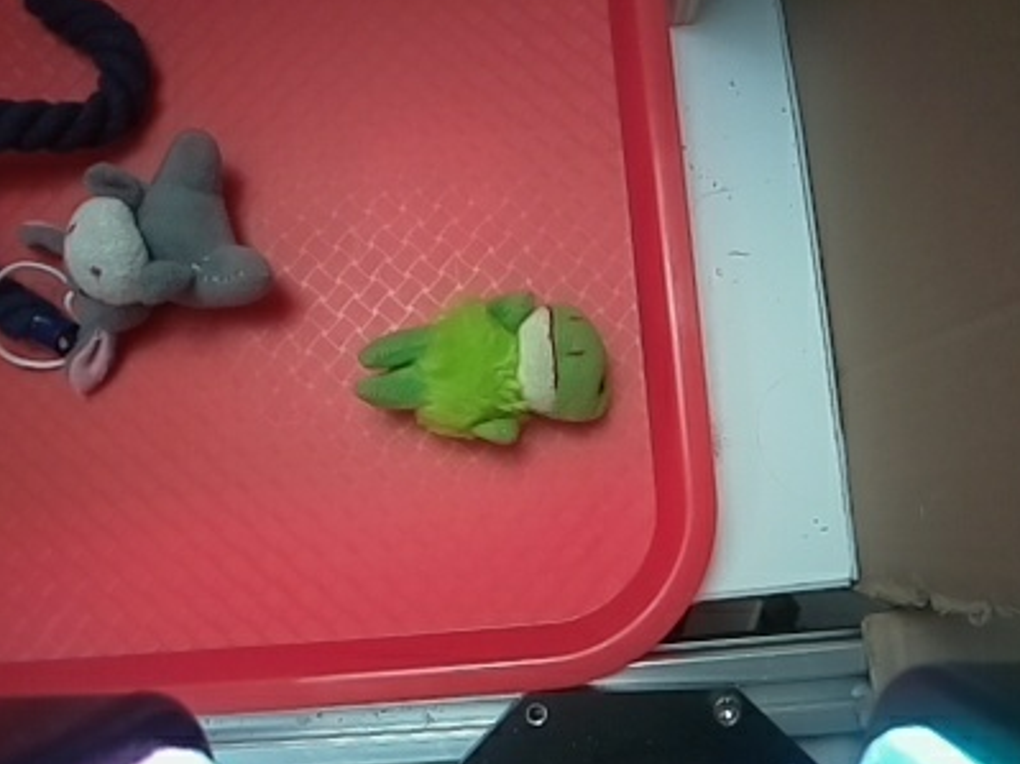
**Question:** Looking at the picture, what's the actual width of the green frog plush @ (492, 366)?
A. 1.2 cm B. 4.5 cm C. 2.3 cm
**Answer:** B.

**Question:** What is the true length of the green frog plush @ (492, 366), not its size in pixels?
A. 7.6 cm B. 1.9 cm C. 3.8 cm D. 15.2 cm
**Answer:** A.

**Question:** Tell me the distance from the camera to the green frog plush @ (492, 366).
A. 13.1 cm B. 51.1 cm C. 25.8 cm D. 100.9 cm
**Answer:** C.

